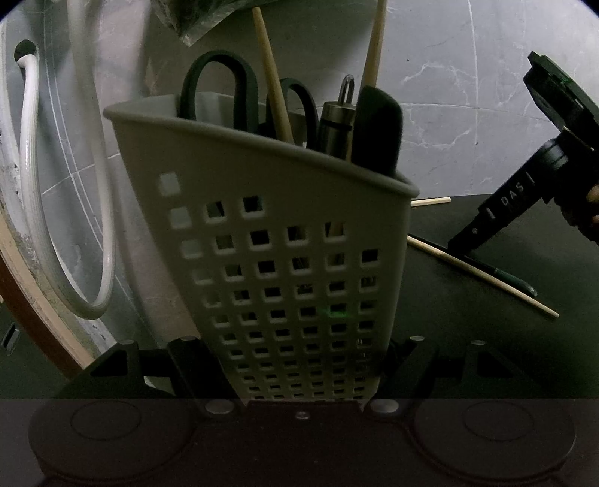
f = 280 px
What depth does the camera see the grey perforated caddy at x=284, y=239 at?
Answer:
~7.4 cm.
What depth does the camera see pixel x=200, y=289 at?
Answer:
~8.3 cm.
What depth does the camera see pixel x=366, y=302 at?
Answer:
~8.7 cm.
What depth does the camera see pixel x=246, y=173 at?
Answer:
~6.4 cm.
